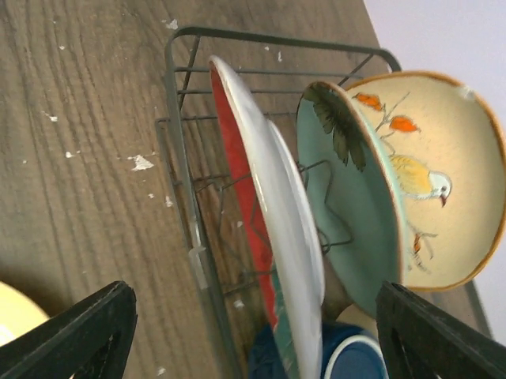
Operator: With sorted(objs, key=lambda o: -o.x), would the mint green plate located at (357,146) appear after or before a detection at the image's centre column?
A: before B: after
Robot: A
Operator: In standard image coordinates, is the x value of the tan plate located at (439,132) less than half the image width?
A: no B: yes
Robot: A
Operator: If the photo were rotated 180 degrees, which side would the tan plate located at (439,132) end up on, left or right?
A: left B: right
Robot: A
